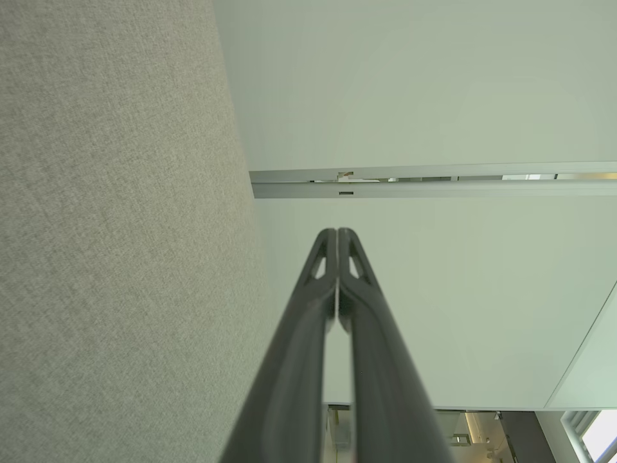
What distance separates the point at (150, 193) from the camera?
9 inches
depth of the point at (527, 75)
23 inches
Range to the point at (94, 445)?
7 inches
Depth to the point at (259, 85), please.
25 inches
Could you estimate how far the point at (425, 325) is from the camera?
37 inches
Camera-to-point at (397, 211) range?
31 inches
